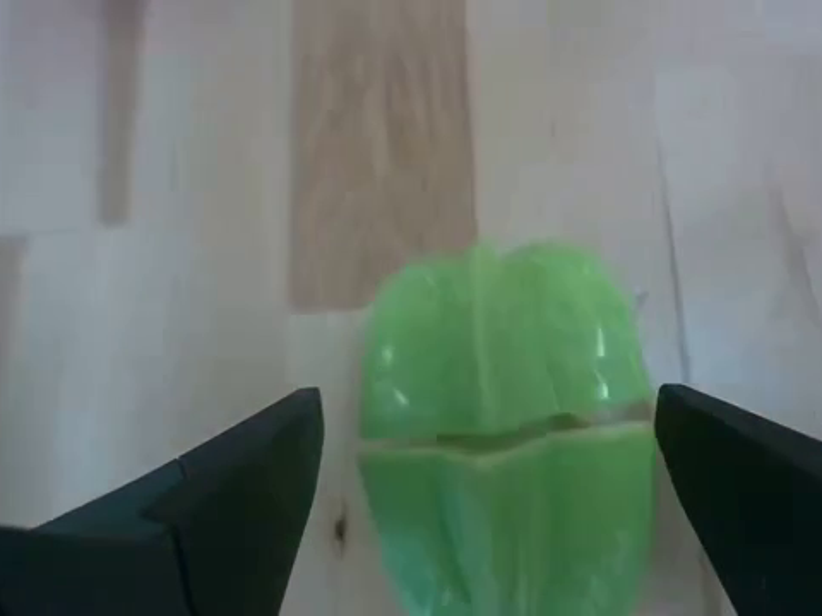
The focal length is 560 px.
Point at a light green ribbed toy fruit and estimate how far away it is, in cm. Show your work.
Pixel: (507, 456)
Opposite edges: (362, 430), (651, 430)
Apparent size = 651 - 362 = 289 px
Physical size ≈ 4.8 cm
Distance = focal length · physical size / apparent size = 560 · 4.8 / 289 = 9.3 cm
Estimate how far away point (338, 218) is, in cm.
13.5
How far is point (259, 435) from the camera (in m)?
0.082
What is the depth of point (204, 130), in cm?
14.5
